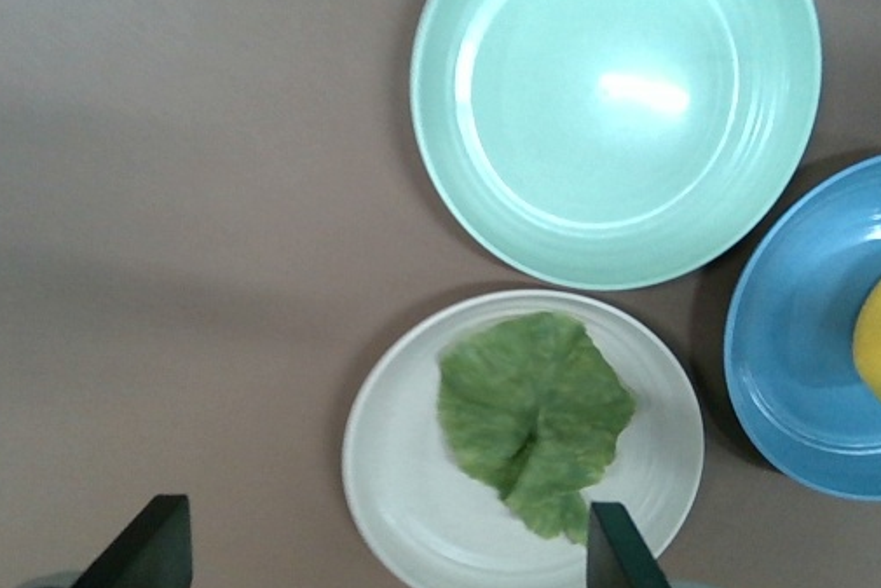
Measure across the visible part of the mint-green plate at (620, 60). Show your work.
Physical span ≈ 19.8 cm
Opposite edges: (410, 75), (819, 75)
Span in pixels = 819 - 410 = 409 px
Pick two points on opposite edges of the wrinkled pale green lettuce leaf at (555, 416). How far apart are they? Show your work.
Physical span ≈ 9.8 cm
Opposite edges: (470, 475), (617, 375)
Span in pixels = √((617 - 470)² + (475 - 375)²) = 178 px
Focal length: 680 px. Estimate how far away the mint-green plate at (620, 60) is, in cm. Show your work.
Depth = focal length · physical span / span in pixels = 680 · 19.8 / 409 = 32.9 cm
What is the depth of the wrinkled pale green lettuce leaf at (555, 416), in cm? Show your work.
Depth = focal length · physical span / span in pixels = 680 · 9.8 / 178 = 37.4 cm
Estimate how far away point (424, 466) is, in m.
0.386
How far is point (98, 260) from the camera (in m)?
0.361
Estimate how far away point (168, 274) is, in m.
0.363
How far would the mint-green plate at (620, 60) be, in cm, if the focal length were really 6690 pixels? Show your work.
Depth = focal length · physical span / span in pixels = 6690 · 19.8 / 409 = 323.9 cm
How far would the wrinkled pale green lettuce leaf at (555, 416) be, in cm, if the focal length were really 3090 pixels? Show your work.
Depth = focal length · physical span / span in pixels = 3090 · 9.8 / 178 = 170.1 cm
